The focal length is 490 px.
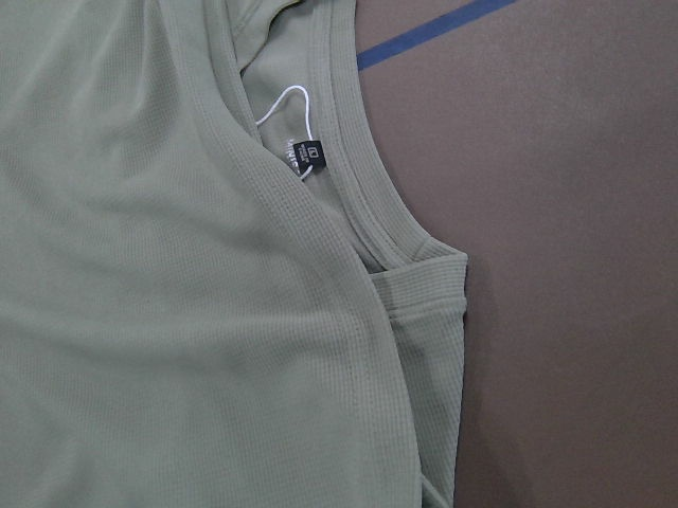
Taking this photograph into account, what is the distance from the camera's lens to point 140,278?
27.6 centimetres

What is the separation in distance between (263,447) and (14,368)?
0.569ft

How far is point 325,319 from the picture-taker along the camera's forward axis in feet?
0.77

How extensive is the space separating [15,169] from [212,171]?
156 millimetres

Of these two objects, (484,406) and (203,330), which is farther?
(203,330)

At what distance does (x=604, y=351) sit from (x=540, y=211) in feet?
0.21

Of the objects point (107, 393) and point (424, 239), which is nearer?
point (424, 239)

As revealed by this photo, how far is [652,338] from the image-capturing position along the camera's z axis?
190 mm

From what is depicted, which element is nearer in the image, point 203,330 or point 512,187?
point 512,187

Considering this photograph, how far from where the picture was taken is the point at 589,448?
189mm

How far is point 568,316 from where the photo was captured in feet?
0.66

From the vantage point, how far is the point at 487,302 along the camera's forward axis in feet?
0.70

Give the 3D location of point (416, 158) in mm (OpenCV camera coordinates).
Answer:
(37, -46, 238)

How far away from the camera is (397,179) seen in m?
0.24

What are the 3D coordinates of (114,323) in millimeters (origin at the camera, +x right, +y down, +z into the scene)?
(-127, 40, 276)

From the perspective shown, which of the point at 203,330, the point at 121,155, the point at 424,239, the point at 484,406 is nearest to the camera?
the point at 484,406

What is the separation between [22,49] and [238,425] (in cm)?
31.8

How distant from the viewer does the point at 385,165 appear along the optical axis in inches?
9.59

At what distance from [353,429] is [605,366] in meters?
0.11

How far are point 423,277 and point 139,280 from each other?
161 millimetres

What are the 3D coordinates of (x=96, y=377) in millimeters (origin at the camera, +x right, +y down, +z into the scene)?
(-136, 70, 273)

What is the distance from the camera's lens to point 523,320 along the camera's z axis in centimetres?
20.7

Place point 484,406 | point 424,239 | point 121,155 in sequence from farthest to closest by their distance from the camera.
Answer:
point 121,155 > point 424,239 > point 484,406
